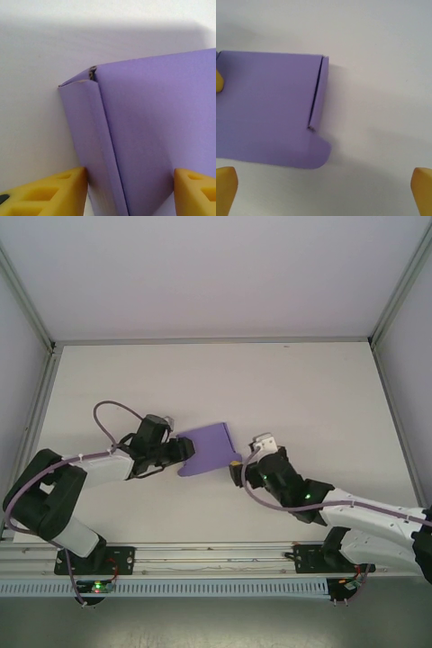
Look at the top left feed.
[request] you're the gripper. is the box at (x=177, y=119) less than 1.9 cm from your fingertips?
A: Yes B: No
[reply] B
